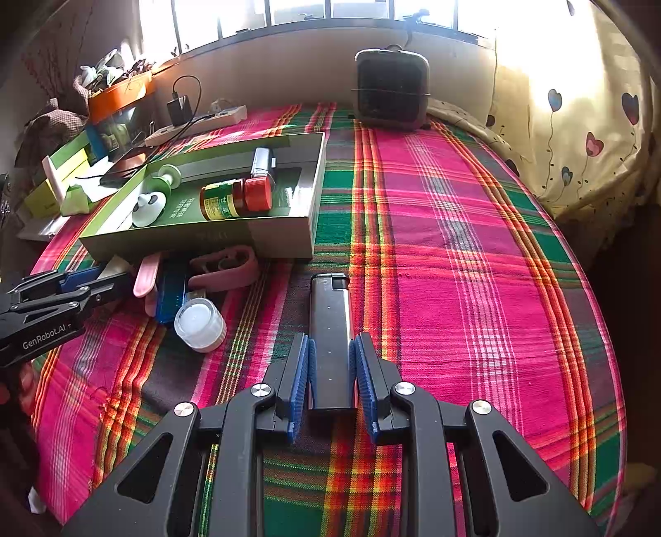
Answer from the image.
**Give me the depth of the point at 357,117. A rough figure will do. Tell me briefly.**
The point at 357,117 lies at roughly 34 centimeters from the camera.

**So is the point at 256,151 further from the camera than 10 centimeters, would you say? Reply YES or NO.**
YES.

**Would you say the point at 410,293 lies more than 6 centimeters from where the camera is? Reply YES or NO.**
YES.

**Distance of the point at 512,196 from camera < 9 centimeters? Reply YES or NO.**
NO.

**What's the camera depth reading for the point at 353,350? A rough figure will do. Tell me briefly.**
From the viewpoint of this photo, the point at 353,350 is 11 centimeters away.

**Estimate how far from the lens the point at 383,383 is. A rough figure will do. Tell me briefly.**
Along the camera's viewing axis, the point at 383,383 is 8 centimeters out.

